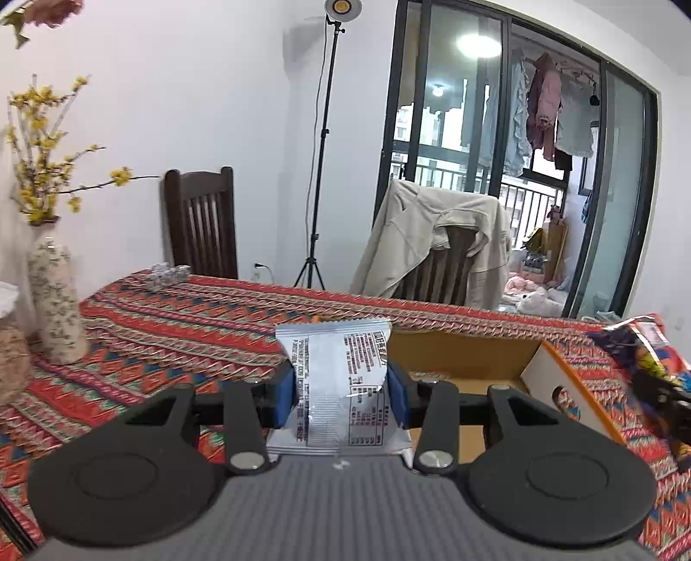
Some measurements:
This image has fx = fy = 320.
Question: How far back is the spot at pixel (565, 129) relative to the spot at pixel (324, 123), as seen by the camera?
a) 0.16m
b) 0.08m
c) 0.33m
d) 0.68m
Answer: d

Question: what's the real distance the spot at pixel (298, 263) to the spot at pixel (324, 123)
a) 0.83m
b) 1.38m
Answer: a

Question: Give me the range from the camera to the spot at pixel (105, 91).
a) 0.19m
b) 0.40m
Answer: b

Question: Depth to the spot at pixel (215, 139), please.
a) 1.42m
b) 2.18m
c) 0.93m
d) 3.33m
Answer: c

Question: The spot at pixel (298, 263) is how far from the camera?
a) 3.93m
b) 1.92m
Answer: b

Question: Give me the range from the camera to the spot at pixel (369, 120).
a) 0.51m
b) 1.68m
c) 0.92m
Answer: b

Question: How far into the scene is the spot at pixel (538, 159), counting from the camera?
a) 3.14m
b) 5.48m
c) 9.56m
Answer: a

Question: Please determine how far apart the spot at pixel (215, 139) and the spot at pixel (369, 120) are.
a) 1.05m
b) 2.66m
c) 1.67m
d) 0.66m
Answer: a

